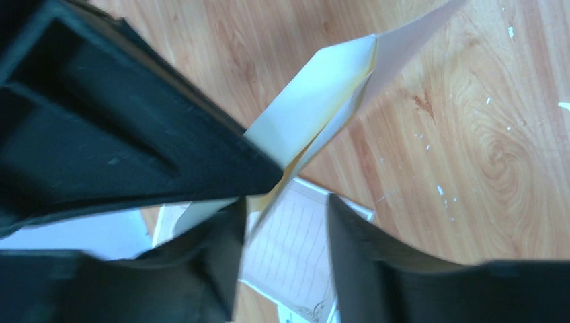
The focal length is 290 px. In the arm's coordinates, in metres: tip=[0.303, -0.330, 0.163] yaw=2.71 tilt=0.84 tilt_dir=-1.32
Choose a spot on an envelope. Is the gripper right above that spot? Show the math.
Envelope: pixel (353, 67)
Spot straight below the gripper: (380, 148)
Gap right in the image ≈ 0.040 m (measured in the arm's xy plane; from this camera angle, the point appears left of the landing spot)
Gap up in the image ≈ 0.062 m
Image right, in the arm's axes = (cos(yaw), sin(yaw)) = (cos(2.71), sin(2.71)) = (-0.908, 0.418)
Image up, in the arm's axes = (-sin(yaw), cos(yaw)) = (-0.418, -0.908)
Move = gap right · image right + gap up · image up = 0.040 · (-0.908, 0.418) + 0.062 · (-0.418, -0.908) = (-0.062, -0.040) m
New position = tip + move = (0.303, -0.330) + (-0.062, -0.040) = (0.241, -0.370) m
Length of the move = √((-0.062)² + (-0.040)²) = 0.074 m
Lined up (within 0.02 m)? 0.074 ≥ 0.02, so no
